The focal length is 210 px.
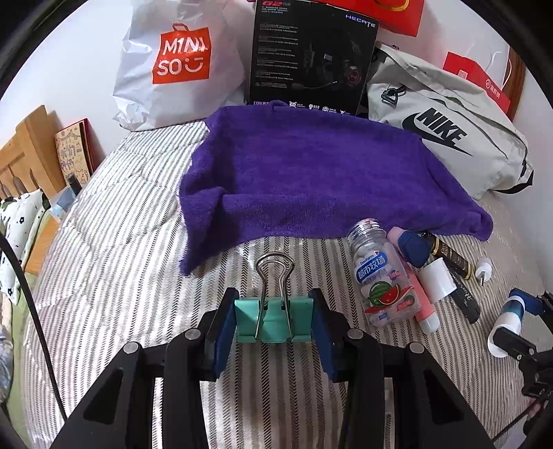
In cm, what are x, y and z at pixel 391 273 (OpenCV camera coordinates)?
(7.6, 2.2, 12.1)

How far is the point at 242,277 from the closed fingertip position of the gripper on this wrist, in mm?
29

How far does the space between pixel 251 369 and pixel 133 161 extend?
0.943 feet

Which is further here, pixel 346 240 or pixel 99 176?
pixel 99 176

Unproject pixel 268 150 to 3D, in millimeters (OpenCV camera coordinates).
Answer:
(-6, -109, 242)

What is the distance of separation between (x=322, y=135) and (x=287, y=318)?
0.895ft

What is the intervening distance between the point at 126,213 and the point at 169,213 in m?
0.052

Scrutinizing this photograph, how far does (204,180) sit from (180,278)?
0.075m

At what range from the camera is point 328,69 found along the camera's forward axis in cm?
27.1

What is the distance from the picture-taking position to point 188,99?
251mm

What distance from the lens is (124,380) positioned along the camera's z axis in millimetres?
44

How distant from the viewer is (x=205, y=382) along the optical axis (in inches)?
4.02

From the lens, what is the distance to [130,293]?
5.14 inches

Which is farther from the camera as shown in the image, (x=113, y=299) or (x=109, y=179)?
(x=109, y=179)

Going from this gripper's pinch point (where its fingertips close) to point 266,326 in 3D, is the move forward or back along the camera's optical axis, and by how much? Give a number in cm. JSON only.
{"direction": "back", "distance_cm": 2.9}

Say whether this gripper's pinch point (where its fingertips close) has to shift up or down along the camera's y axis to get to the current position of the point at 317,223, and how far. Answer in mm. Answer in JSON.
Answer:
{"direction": "up", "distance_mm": 47}

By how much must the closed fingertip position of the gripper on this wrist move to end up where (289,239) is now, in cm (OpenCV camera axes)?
(1.3, -3.5, 4.1)

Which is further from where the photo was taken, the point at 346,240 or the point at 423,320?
the point at 346,240

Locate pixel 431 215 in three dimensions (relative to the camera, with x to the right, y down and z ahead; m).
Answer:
(0.150, -0.024, 0.159)

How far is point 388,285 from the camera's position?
4.71 inches

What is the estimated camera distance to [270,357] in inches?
4.57

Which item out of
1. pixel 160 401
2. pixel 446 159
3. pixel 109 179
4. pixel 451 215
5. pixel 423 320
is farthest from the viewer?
pixel 446 159

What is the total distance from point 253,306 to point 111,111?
620 millimetres

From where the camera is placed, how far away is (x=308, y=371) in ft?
0.366

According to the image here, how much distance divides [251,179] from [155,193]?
0.103 metres

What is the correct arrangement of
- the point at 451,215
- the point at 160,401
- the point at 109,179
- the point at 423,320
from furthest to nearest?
the point at 109,179, the point at 451,215, the point at 423,320, the point at 160,401

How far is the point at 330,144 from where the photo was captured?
268 mm
